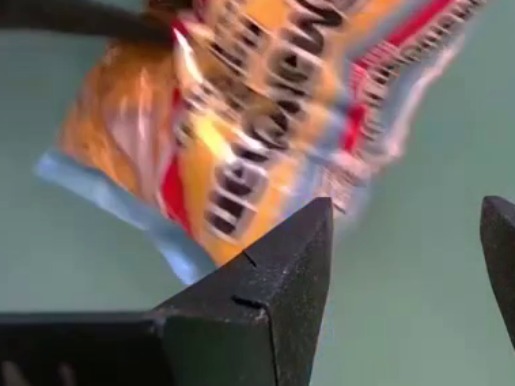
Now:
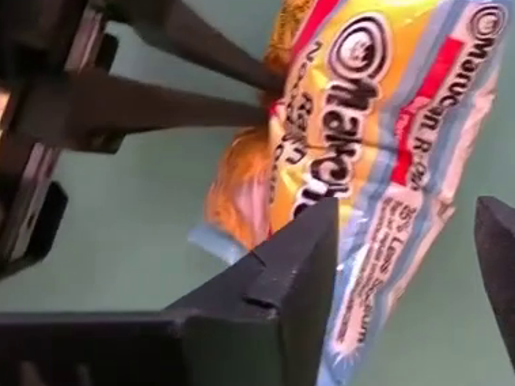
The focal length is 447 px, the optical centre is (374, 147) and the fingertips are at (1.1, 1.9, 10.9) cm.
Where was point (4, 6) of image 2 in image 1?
out of view
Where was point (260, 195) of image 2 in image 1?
[147, 129]
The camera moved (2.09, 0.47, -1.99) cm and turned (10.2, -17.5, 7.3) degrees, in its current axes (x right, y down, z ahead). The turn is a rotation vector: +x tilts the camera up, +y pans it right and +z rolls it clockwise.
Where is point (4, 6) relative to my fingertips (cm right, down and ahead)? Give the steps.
Same point in image 1: out of view, so can't triangulate
Depth ≈ 14.5 cm
Right of the camera ≈ -12.2 cm
Down from the camera ≈ -4.7 cm
Offset = (right, down, depth) - fingertips = (-12.2, -4.7, 14.5) - (1.1, 1.9, 10.9) = (-13.3, -6.6, 3.6) cm
Would the fingertips close on that exact spot? no
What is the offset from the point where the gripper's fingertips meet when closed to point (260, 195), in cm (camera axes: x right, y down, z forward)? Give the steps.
Same point in image 1: (147, 129)
Lens distortion: small
Without the rotation = (147, 129) rotated by (-10.2, 17.5, -7.3) degrees = (302, 226)
Disparity in x = 302 - 260 = 42 px
Pixels from centre = 302 - 374 = -72 px
Depth = (focal length · move right - pixels from centre · move ahead) / disparity = (447 · 2.09 - (-72) · (-1.99)) / 42 = (934.23 - 143.28) / 42 = 790.95 / 42 = 18.8 cm
Right of the camera = (x - centre x) · depth / focal length = (260 - 374) · 18.8 / 447 = -4.8 cm
Down from the camera = (y - centre y) · depth / focal length = (195 - 147) · 18.8 / 447 = 2.0 cm
Offset = (right, down, depth) - fingertips = (-4.8, 2.0, 18.8) - (1.1, 1.9, 10.9) = (-5.9, 0.1, 7.9) cm
Would the fingertips close on that exact spot? no
